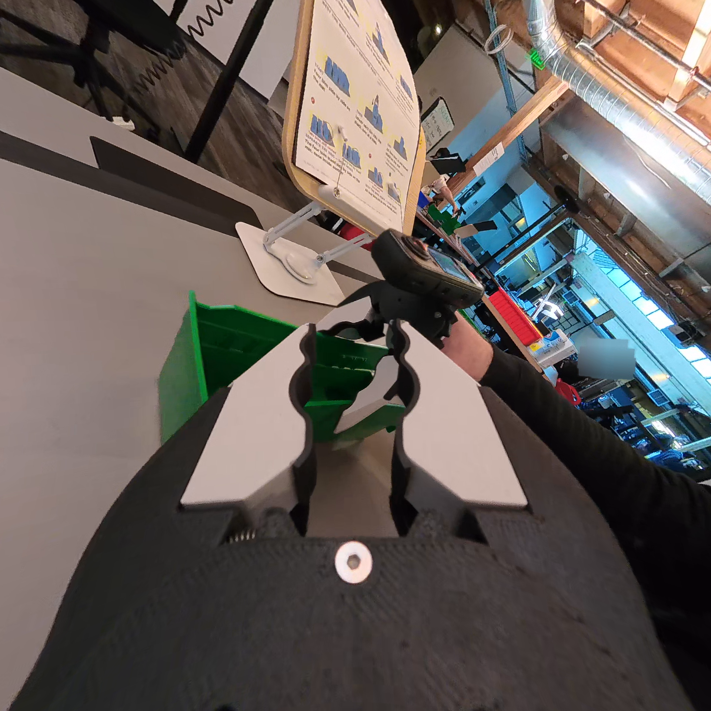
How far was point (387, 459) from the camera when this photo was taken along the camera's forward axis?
1.456ft

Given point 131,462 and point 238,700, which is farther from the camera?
point 131,462

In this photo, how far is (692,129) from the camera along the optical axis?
2.882m

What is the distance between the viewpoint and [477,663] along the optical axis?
39 mm

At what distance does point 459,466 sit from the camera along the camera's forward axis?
0.226 feet

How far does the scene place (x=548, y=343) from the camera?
73.00 inches

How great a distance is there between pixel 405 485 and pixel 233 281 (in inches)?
16.95

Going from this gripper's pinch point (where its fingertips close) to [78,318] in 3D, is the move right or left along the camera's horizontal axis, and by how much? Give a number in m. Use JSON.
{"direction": "left", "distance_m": 0.241}

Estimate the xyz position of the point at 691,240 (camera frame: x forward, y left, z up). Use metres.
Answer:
(3.250, -3.661, 1.257)

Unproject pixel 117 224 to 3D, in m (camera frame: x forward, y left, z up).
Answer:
(0.346, 0.276, 0.151)

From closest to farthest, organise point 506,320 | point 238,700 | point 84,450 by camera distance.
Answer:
point 238,700 < point 84,450 < point 506,320

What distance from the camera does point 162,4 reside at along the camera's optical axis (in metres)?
2.933

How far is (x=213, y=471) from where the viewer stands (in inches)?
2.67

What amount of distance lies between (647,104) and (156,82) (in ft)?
14.722

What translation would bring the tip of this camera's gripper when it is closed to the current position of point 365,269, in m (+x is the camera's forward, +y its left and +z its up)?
(0.738, -0.030, 0.241)

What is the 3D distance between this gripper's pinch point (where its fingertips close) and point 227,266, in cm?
36.5

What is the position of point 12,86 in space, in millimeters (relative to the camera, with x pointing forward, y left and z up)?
(356, 409, 320)

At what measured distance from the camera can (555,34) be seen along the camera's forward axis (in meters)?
3.271

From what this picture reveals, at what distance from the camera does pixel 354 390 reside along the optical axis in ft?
1.467

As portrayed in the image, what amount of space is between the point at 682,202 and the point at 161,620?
5.164m

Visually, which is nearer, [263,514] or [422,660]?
[422,660]

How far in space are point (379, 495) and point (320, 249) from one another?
1.879 ft

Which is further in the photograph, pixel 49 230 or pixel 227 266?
pixel 227 266

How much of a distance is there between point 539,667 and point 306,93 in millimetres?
484

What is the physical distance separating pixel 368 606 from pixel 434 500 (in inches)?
1.07

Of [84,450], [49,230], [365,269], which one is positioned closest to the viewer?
[84,450]

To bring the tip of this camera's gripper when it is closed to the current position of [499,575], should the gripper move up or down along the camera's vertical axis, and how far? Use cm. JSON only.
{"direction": "down", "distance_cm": 5.1}
